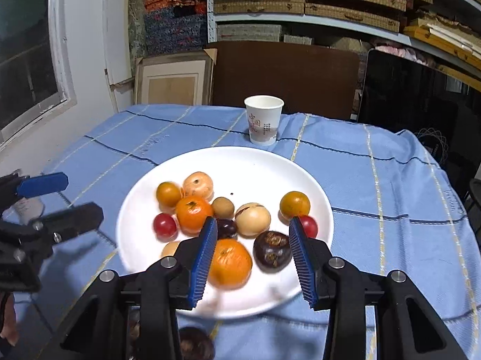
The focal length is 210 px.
grip width for the paper cup (metres) = 0.058
dist the white plate at (245, 175) to the paper cup at (263, 107) (metres) = 0.126
